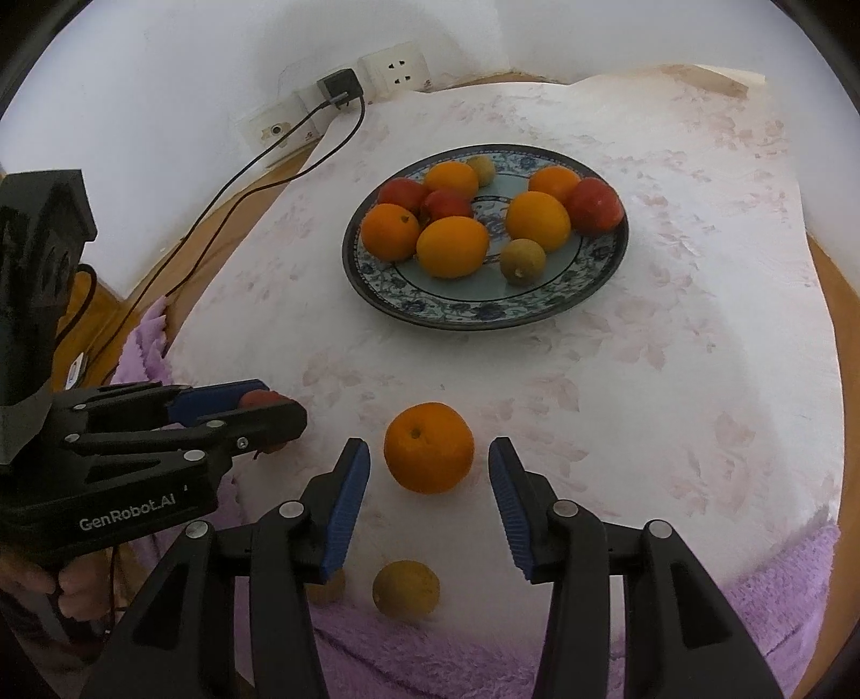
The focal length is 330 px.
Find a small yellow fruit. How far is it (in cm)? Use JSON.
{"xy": [404, 586], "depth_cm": 10.0}
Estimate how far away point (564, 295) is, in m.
0.15
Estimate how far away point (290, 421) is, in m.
0.14
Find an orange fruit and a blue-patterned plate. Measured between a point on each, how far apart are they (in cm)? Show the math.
Orange fruit: at (428, 450), depth ≈ 11.3 cm
Blue-patterned plate: at (479, 301), depth ≈ 16.7 cm
Difference in the image plane ≈ 6.7 cm
Depth difference = 16.7 - 11.3 = 5.4 cm
Total distance = sqrt(difference in the image plane^2 + depth difference^2) = sqrt(6.7^2 + 5.4^2) = 8.6 cm
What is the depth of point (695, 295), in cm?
14.1
